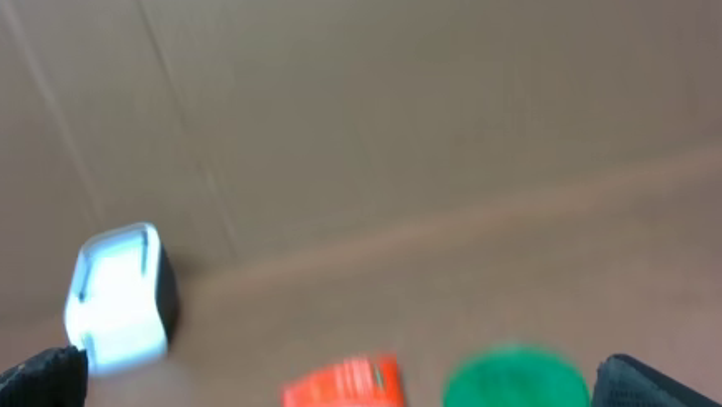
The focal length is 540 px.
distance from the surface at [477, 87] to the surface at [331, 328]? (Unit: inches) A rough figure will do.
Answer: 12
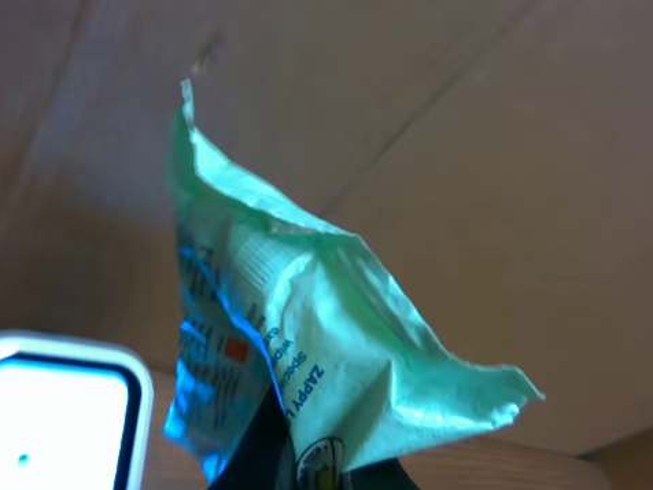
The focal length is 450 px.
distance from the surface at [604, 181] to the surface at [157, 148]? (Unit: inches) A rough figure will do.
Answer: 10
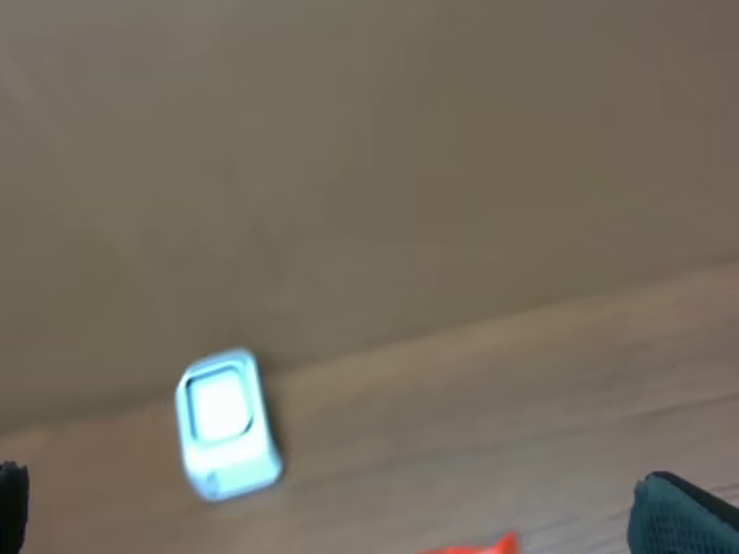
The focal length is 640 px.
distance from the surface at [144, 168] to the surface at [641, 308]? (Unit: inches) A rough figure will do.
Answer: 21
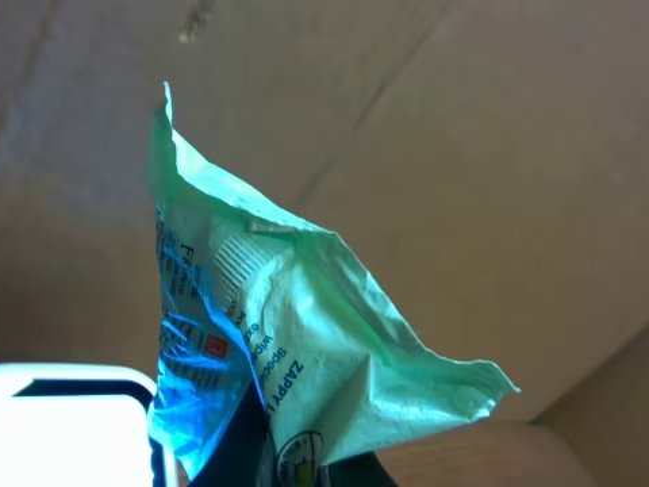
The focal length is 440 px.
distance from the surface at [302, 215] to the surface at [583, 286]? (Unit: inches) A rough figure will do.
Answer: 15
